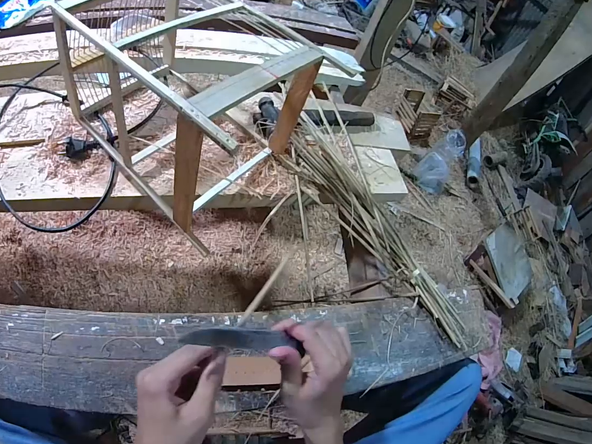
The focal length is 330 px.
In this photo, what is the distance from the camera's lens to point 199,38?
67.1 cm

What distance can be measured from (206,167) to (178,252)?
1.374 ft

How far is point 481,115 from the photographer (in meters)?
1.574

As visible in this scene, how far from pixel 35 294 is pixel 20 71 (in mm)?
541

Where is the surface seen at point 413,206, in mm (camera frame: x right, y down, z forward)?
(547, -68, 1468)

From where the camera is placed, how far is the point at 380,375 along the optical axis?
0.439 metres

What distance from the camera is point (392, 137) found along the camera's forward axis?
728 mm

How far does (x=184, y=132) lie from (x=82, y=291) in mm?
641

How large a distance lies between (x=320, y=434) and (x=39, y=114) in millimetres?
657

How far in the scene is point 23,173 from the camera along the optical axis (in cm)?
39.3

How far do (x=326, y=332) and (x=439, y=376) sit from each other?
0.354 metres

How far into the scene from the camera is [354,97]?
1.271 metres

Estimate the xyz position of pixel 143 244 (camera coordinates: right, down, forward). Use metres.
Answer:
(-0.402, 0.062, 0.815)

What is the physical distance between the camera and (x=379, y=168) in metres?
0.654

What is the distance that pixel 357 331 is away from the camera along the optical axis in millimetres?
460

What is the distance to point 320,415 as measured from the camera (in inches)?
11.93

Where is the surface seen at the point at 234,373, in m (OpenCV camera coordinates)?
(-0.067, 0.183, 0.364)
